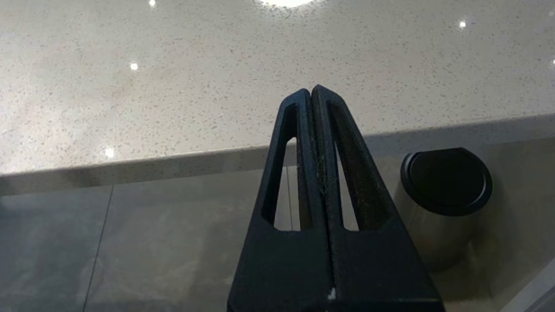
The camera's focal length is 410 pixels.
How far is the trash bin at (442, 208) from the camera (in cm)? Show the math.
Real span ≈ 16.4 cm
Edge pixels: (412, 214), (487, 201)
Span in pixels = √((487 - 412)² + (214 - 201)²) = 76 px
Depth = focal length × real span / span in pixels = 410 × 16.4 / 76 = 88.5 cm
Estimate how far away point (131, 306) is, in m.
1.12
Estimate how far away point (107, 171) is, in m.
0.41
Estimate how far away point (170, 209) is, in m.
1.30
